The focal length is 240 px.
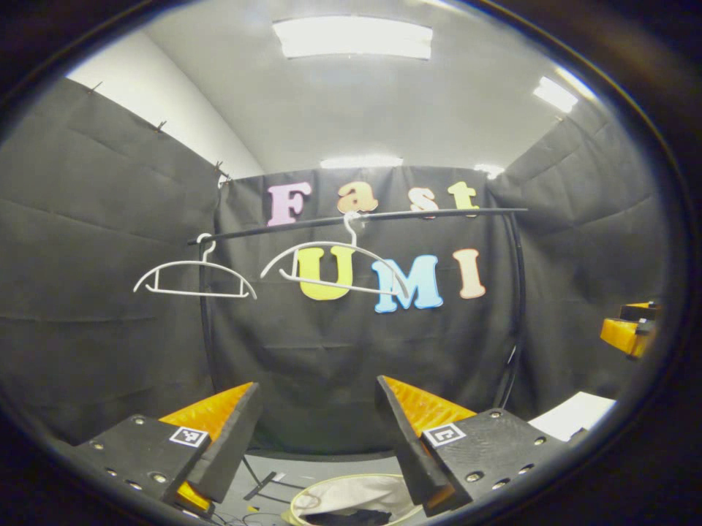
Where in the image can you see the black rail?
(362, 217)

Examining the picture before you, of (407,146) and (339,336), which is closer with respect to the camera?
(339,336)

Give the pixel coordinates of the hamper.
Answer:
(352, 497)

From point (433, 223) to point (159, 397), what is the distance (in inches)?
65.99

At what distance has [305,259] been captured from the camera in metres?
1.190

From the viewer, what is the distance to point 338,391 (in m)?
0.984

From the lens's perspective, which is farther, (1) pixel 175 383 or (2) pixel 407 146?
(2) pixel 407 146

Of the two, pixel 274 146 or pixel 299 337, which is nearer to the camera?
pixel 299 337

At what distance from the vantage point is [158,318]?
74.0 cm

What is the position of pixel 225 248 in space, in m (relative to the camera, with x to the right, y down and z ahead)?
(-0.714, -0.097, 1.199)

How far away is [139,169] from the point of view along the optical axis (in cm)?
66.7

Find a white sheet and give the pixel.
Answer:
(572, 415)

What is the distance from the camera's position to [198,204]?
112.9 centimetres

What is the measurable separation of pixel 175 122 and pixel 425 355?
2.227 meters

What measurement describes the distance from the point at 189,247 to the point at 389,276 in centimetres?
105.3

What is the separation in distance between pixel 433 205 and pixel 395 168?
0.358 meters

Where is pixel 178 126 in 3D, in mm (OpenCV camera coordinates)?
(-1130, -1109, 1017)

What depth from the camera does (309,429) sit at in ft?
3.054

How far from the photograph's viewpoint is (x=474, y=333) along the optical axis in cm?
99.1

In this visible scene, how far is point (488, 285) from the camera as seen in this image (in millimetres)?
1052
